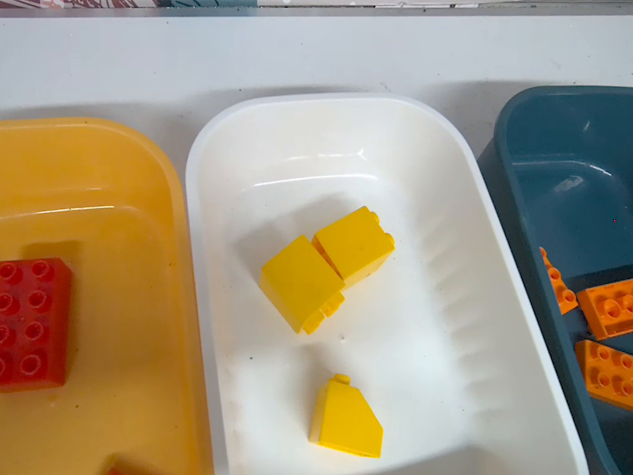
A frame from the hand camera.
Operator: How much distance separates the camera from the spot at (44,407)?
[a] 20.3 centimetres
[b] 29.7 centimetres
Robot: a
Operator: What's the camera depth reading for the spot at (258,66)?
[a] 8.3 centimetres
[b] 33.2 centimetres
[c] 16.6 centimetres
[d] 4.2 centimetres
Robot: b
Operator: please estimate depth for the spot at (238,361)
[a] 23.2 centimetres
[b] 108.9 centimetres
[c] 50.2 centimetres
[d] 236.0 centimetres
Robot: a
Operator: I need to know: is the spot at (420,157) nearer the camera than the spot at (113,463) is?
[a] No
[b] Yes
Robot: a
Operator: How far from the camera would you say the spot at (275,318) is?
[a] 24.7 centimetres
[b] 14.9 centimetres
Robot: a
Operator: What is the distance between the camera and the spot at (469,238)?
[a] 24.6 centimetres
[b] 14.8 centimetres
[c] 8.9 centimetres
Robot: a
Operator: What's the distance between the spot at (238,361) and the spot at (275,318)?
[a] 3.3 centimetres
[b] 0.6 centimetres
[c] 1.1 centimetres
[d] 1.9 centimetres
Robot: a
